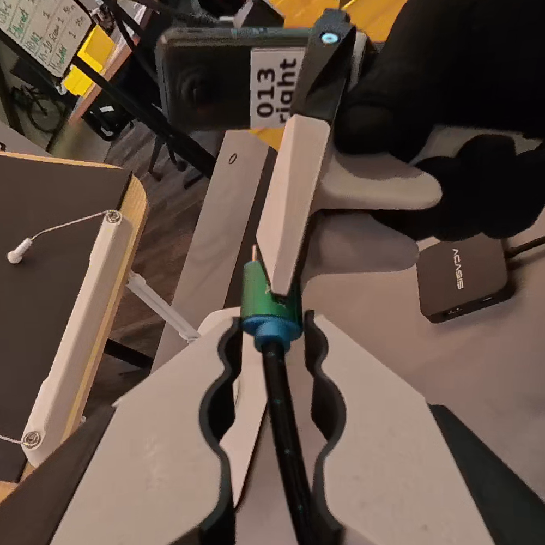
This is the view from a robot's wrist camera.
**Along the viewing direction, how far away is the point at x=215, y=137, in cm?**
Estimated at 307.2 centimetres.

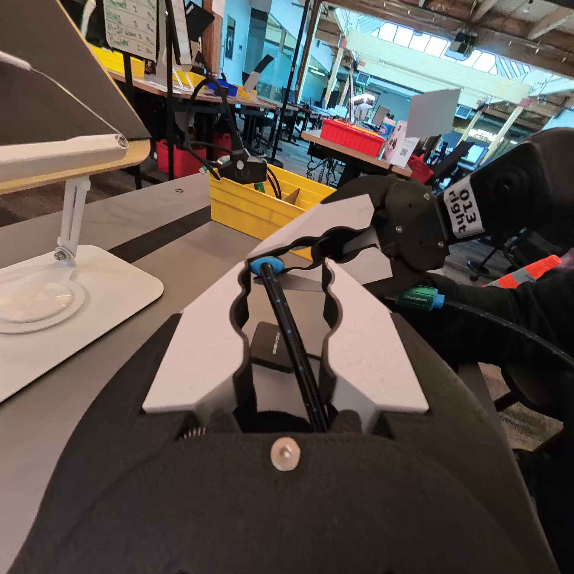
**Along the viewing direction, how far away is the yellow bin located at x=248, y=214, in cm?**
Estimated at 49.1 centimetres.

